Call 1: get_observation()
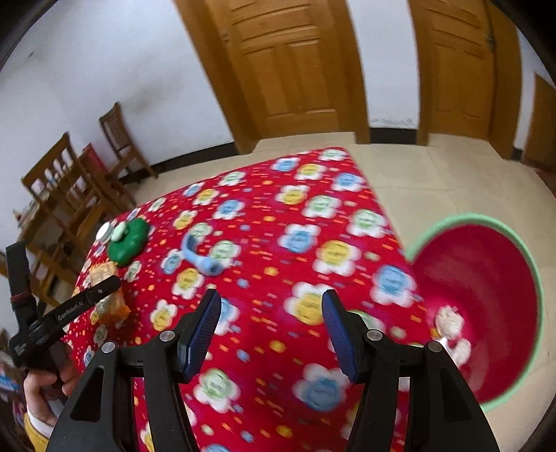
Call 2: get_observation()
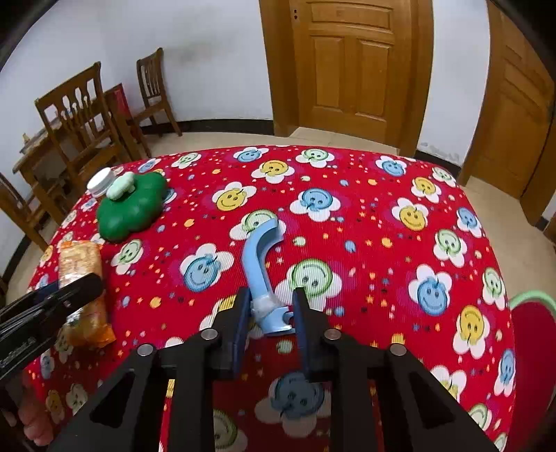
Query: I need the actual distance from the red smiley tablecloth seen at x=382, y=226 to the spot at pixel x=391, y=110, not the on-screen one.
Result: 1.426 metres
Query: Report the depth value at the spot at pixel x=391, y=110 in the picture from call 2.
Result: 1.079 metres
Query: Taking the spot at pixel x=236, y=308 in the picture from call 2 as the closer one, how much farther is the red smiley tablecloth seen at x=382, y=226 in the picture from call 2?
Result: 0.056 metres
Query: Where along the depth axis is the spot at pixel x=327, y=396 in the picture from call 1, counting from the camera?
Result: 0.121 metres
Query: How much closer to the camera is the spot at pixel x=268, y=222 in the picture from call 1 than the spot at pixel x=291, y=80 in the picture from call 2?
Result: 0.948 metres
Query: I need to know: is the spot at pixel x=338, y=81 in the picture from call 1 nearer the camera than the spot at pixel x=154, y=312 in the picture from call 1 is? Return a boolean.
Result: False
